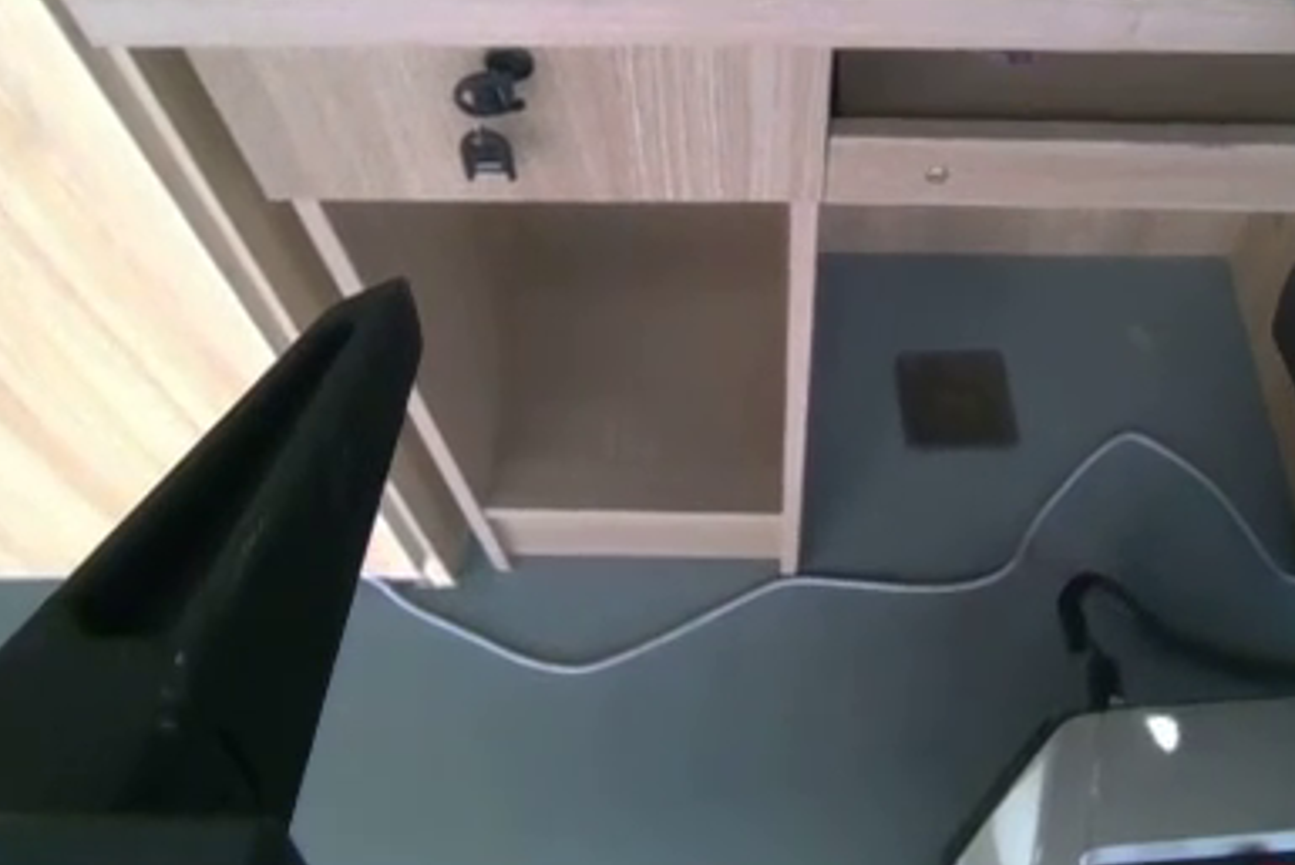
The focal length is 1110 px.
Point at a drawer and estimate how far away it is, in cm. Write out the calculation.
Pixel: (647, 122)
Endpoints: (230, 124), (825, 124)
Size in the image = 825 - 230 = 595 px
Physical size ≈ 28.3 cm
Depth = focal length · physical size / size in the image = 1110 · 28.3 / 595 = 52.8 cm
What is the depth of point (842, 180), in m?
0.56
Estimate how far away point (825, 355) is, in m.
1.17
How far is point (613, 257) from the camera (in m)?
1.09
